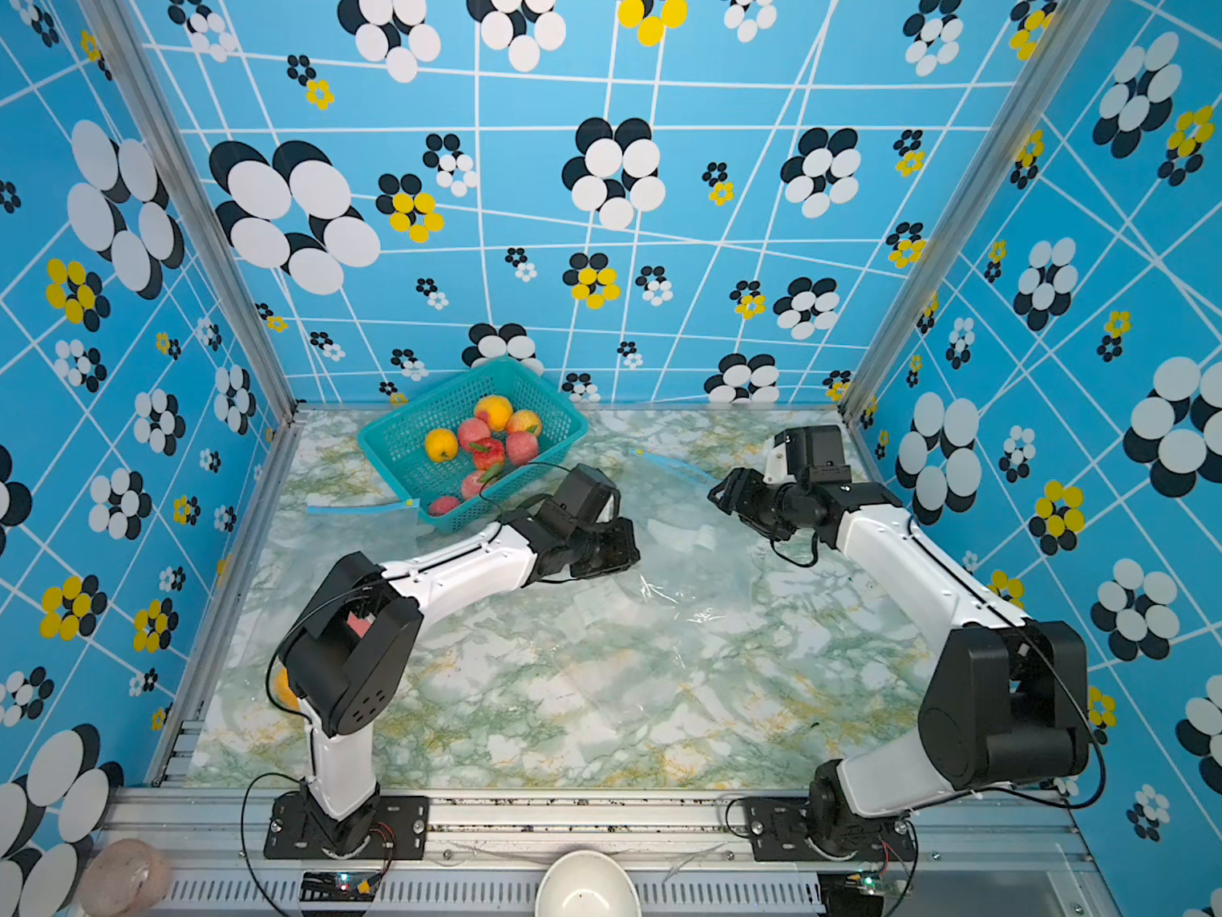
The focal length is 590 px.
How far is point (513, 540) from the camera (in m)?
0.642
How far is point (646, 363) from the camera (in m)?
1.197
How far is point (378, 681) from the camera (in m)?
0.480
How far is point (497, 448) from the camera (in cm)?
108.6
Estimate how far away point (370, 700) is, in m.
0.487
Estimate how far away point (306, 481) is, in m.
1.117
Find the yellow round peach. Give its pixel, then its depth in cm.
(442, 444), 110.2 cm
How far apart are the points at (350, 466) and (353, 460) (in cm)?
1.5
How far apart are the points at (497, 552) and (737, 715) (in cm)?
48.7
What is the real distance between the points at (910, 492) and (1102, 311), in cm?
42.7
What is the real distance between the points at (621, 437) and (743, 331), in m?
0.308
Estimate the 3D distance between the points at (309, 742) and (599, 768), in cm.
41.9
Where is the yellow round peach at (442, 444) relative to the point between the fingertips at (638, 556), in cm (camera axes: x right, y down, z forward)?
-32.6, -17.3, 22.6
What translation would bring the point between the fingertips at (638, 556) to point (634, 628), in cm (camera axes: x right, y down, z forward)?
0.1, 11.9, 4.3
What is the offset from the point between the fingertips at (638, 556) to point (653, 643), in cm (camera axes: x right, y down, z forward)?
2.7, 13.9, 2.9
